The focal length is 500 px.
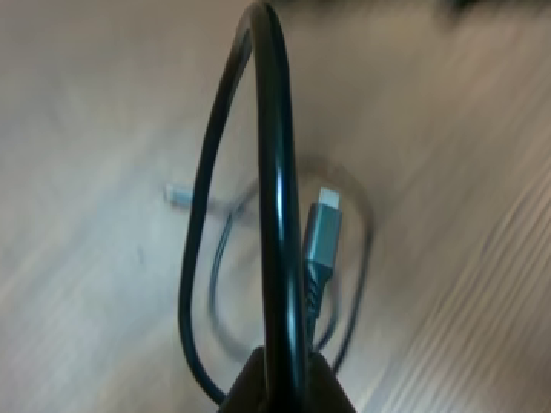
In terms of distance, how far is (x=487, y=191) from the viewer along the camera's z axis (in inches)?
18.99

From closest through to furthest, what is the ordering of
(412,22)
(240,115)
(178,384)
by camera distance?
(178,384), (240,115), (412,22)

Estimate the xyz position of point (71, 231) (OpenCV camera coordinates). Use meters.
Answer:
(-0.161, 0.019, 0.401)

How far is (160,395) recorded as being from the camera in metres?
0.385

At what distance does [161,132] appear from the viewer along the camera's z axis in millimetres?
435

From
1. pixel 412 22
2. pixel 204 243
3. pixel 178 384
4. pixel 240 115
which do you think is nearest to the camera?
pixel 178 384

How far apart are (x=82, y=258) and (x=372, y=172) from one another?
26.1 cm

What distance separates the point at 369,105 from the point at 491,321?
0.232m

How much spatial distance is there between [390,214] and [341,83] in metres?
0.135

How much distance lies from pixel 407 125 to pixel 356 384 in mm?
246

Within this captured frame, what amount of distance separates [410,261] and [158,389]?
238 mm

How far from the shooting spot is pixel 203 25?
0.468 m

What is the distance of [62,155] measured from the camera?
1.359ft

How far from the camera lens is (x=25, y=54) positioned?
1.408ft

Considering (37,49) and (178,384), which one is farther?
(37,49)

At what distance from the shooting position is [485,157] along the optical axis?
1.612 ft

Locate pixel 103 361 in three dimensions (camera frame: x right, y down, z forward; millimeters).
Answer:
(-130, 117, 383)

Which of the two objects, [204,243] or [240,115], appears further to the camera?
[240,115]

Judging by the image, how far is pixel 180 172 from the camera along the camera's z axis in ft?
1.408

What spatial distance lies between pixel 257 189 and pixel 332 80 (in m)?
0.135

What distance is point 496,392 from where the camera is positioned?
435 millimetres

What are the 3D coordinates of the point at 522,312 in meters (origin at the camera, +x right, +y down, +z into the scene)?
(0.231, 0.099, 0.458)
